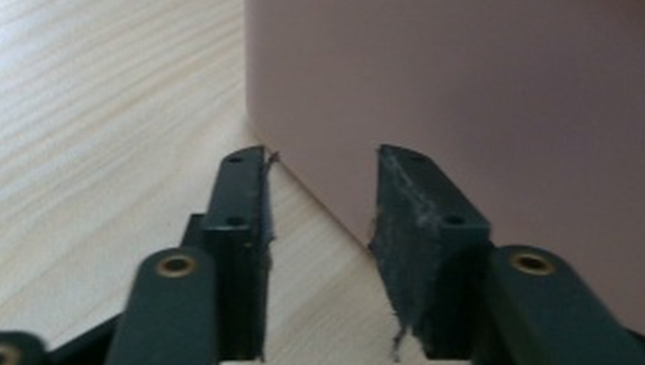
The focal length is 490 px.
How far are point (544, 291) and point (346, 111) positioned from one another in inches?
2.55

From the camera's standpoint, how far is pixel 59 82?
184 mm

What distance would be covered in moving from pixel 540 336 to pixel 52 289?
0.463ft

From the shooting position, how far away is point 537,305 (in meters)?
0.065

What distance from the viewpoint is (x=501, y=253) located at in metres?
0.075

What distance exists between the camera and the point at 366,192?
14.0cm

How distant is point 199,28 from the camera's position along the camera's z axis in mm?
209

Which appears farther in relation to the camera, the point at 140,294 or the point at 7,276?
the point at 7,276

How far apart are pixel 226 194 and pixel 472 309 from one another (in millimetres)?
44

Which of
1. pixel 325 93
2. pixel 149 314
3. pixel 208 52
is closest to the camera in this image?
pixel 149 314

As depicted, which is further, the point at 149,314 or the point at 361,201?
the point at 361,201

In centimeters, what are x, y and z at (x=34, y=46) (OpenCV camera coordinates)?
(-12.1, -5.7, 19.1)

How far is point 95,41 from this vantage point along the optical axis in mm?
197

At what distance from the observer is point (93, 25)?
20.1 cm

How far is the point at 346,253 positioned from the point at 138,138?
87 mm

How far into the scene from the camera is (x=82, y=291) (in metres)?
0.149

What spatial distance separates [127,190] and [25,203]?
0.111 ft

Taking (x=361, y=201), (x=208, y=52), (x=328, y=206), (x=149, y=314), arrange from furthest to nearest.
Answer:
(x=208, y=52) → (x=328, y=206) → (x=361, y=201) → (x=149, y=314)

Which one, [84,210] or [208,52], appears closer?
[84,210]

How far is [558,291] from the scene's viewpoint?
0.067 metres

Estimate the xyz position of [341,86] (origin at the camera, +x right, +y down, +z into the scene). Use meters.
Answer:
(0.004, -0.023, 0.116)

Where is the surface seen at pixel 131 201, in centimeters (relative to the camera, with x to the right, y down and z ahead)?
(-6.6, 0.7, 16.5)
